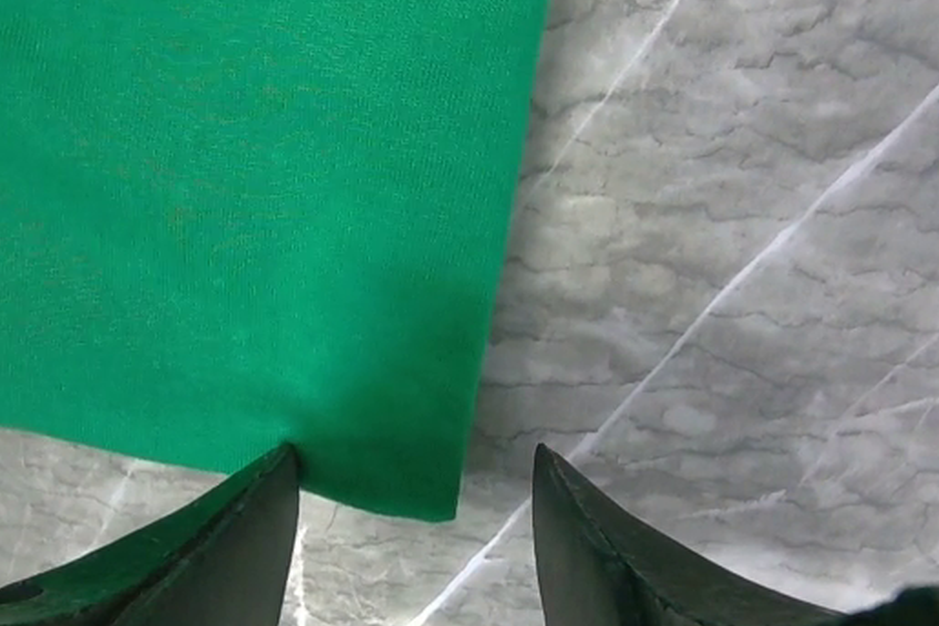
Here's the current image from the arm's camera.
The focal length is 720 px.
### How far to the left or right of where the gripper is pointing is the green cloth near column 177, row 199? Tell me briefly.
Approximately 44 millimetres left.

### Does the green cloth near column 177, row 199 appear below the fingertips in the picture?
No.

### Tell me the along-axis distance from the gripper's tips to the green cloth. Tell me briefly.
Something like 31 millimetres.

